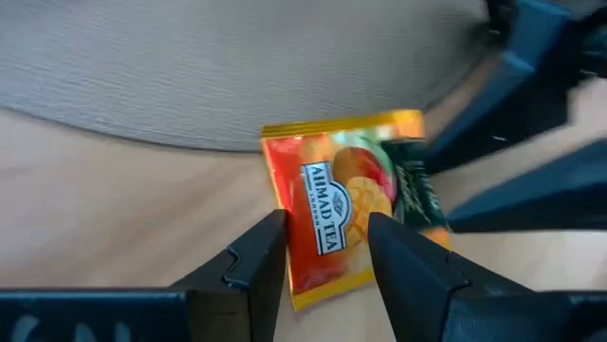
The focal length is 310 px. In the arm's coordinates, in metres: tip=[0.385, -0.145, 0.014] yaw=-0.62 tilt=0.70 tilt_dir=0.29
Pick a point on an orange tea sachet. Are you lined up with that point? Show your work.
Orange tea sachet: at (346, 161)
Spot straight below the gripper: (331, 227)
Error right in the image: about 0.007 m
Error up in the image: about 0.025 m
Image right, in the arm's axes = (cos(yaw), sin(yaw)) = (cos(-0.62), sin(-0.62)) = (0.814, -0.581)
Image up, in the arm's axes = (-sin(yaw), cos(yaw)) = (0.581, 0.814)
Move = error right * image right + error up * image up = 0.007 * (0.814, -0.581) + 0.025 * (0.581, 0.814) = (0.020, 0.016) m
New position = tip + move = (0.385, -0.145) + (0.020, 0.016) = (0.405, -0.129) m
Length of the move = sqrt(0.020^2 + 0.016^2) = 0.026 m
Lined up (within 0.02 m)? 0.026 >= 0.02, so no
